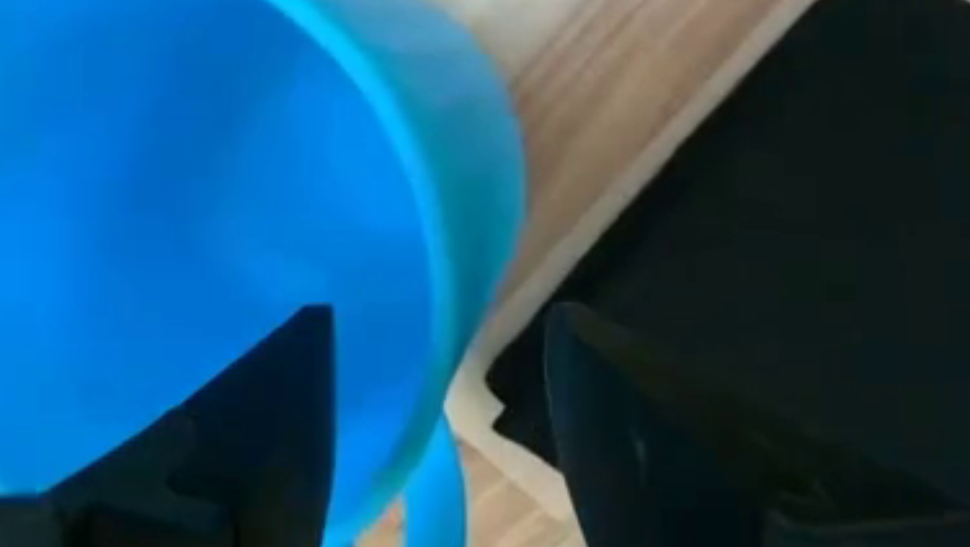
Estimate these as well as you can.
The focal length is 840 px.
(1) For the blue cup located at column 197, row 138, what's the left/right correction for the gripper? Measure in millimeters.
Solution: 46 left
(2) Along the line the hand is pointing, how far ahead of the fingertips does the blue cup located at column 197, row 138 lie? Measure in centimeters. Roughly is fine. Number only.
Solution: 7
